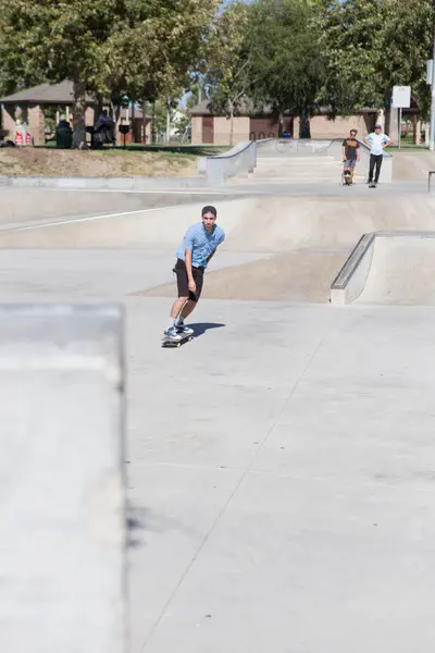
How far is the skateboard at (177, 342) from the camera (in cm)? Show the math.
Endpoints: (161, 342), (192, 338)
Physical size: about 32.8 cm
Size in the image = sqrt((192 - 161)^2 + (342 - 338)^2) = 31 px
Focal length: about 1070 px
Depth = focal length * physical size / size in the image = 1070 * 32.8 / 31 = 1132.1 cm
